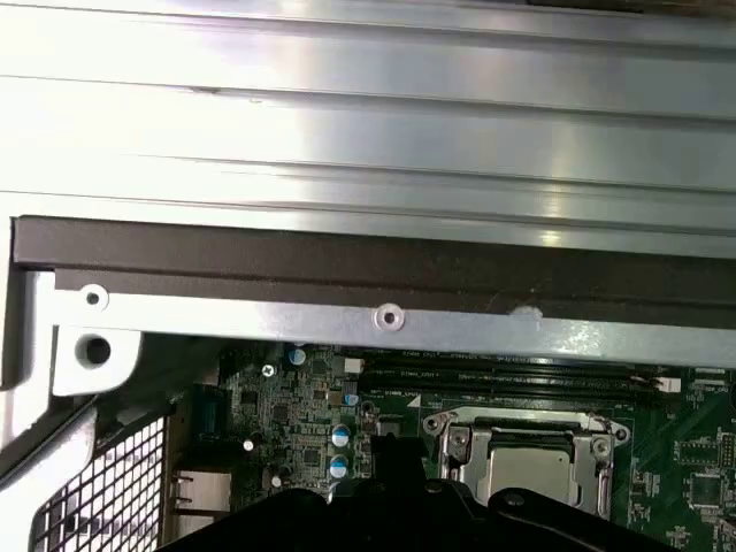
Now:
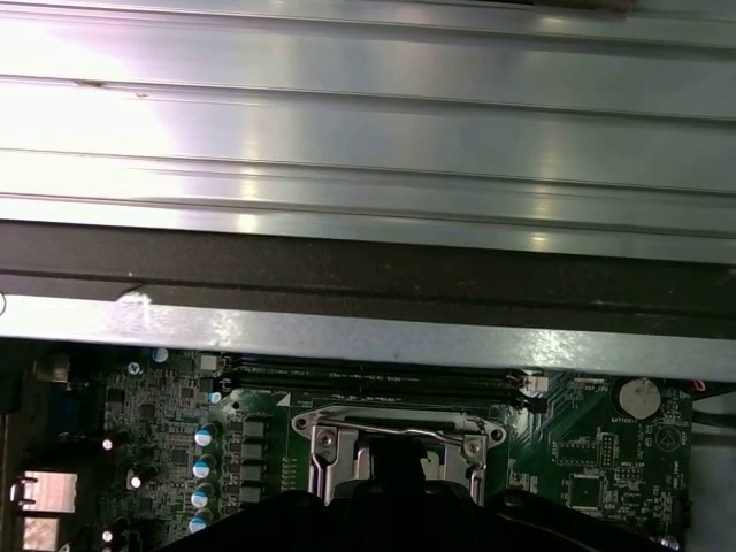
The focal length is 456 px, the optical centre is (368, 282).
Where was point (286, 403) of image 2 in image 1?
[417, 404]
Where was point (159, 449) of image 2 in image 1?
[292, 449]
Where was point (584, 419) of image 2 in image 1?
[706, 419]
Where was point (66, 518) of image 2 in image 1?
[218, 516]
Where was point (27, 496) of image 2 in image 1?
[183, 495]
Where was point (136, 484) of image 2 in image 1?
[276, 484]
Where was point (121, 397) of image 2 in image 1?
[254, 399]
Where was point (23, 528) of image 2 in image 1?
[179, 525]
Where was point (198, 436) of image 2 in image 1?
[335, 437]
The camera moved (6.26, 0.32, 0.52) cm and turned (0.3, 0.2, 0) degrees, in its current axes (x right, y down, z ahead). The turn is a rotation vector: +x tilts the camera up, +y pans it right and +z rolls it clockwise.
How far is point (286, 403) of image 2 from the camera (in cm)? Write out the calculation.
In image 1: (417, 404)
Lens distortion: small
With the camera's turn undone = (417, 404) rotated by (-0.3, -0.2, 0) degrees = (415, 407)
Shift in x = 415 - 286 = 129 px
Pixels from centre = 415 - 368 = 47 px
Depth = (focal length · move right - pixels from centre · move ahead) / shift = (456 · 6.26 - 47 · 0.52) / 129 = (2854.56 - 24.44) / 129 = 2830.12 / 129 = 21.9 cm
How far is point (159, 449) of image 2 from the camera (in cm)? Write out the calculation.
In image 1: (292, 449)
Lens distortion: small
With the camera's turn undone = (292, 449) rotated by (-0.3, -0.2, 0) degrees = (290, 452)
Shift in x = 290 - 159 = 131 px
Pixels from centre = 290 - 368 = -78 px
Depth = (focal length · move right - pixels from centre · move ahead) / shift = (456 · 6.26 - (-78) · 0.52) / 131 = (2854.56 - (-40.56)) / 131 = 2895.12 / 131 = 22.1 cm
